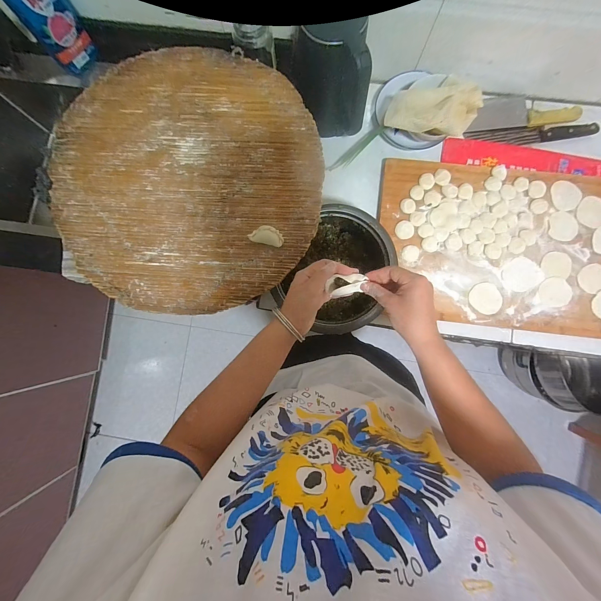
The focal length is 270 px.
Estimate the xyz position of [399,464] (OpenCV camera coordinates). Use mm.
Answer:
(85, 142, 232)

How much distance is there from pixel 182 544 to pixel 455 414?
0.996 ft

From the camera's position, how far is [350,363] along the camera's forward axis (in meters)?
0.47

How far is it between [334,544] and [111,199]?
597 millimetres

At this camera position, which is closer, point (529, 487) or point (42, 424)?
point (529, 487)

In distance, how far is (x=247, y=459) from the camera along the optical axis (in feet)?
0.84

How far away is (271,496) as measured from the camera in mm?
200

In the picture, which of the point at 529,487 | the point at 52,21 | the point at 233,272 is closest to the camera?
the point at 529,487

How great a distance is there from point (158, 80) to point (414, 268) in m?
0.65

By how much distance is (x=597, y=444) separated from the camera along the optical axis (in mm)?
1195

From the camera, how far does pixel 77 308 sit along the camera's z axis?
1070mm

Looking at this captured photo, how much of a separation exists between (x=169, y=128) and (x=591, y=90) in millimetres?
963

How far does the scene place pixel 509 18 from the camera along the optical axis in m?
0.53

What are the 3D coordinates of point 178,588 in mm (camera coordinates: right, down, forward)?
(-71, 170, 158)

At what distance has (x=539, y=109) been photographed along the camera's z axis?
0.67m

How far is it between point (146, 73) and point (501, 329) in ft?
3.06

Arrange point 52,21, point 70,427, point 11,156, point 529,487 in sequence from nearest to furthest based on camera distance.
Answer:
1. point 529,487
2. point 52,21
3. point 11,156
4. point 70,427

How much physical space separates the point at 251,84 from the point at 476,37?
0.49 meters

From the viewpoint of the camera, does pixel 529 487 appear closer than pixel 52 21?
Yes

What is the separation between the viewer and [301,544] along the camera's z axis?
17.7 centimetres

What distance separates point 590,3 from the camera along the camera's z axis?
19.29 inches

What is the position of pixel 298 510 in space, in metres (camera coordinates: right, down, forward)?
(-0.002, 0.151, 0.192)

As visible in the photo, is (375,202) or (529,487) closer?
(529,487)
